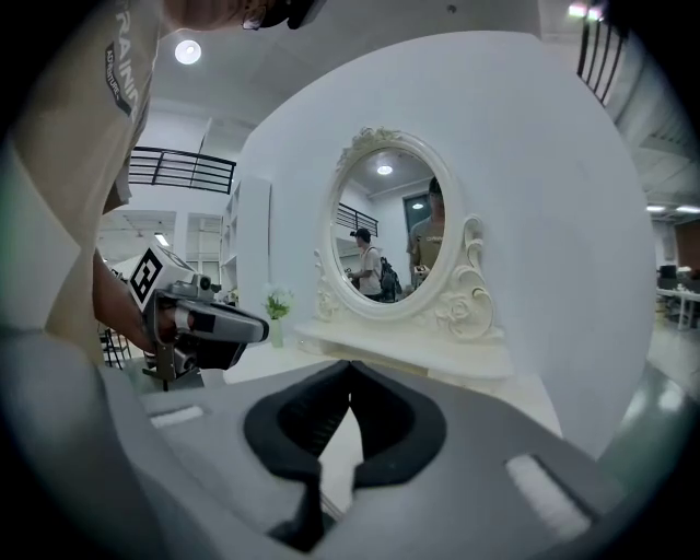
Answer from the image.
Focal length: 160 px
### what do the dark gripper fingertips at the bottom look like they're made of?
They look like a soft black rubber or similar flexible plastic.

### Q: distance between the surface at <326, 208> and the spot at <416, 345>? Report lengths in centimetres.
Approx. 63.3 cm

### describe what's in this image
A fisheye wrist-level view over a gripper's black fingers faces an ornate cream vanity with an oval mirror, with a person holding another gripper-like device on the left and people reflected in the glass.

### I'm checking: the spot at <416, 345> further than 92 cm from the camera?
No

### Distance of the surface at <489, 256> from the lens? Report lengths in centimetres.
Approx. 33.9 cm

### At what distance from the camera does the surface at <328, 312> appear? Report lengths in centimetres.
Approx. 69.7 cm

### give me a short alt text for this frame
Gripper camera view of an ornate white dressing table and mirror in a bright indoor space.

